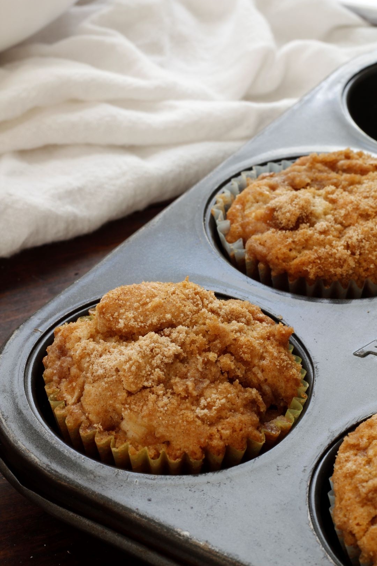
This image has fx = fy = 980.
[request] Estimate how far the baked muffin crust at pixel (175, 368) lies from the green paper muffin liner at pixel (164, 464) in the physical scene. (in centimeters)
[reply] approx 2.5 centimeters
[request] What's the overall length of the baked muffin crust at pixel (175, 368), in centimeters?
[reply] Around 6.7 centimeters, longest side.
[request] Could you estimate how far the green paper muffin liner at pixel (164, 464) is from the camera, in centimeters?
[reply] About 24.7 centimeters.
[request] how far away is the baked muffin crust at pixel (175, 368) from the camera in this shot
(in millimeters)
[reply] Maybe 256 millimeters.
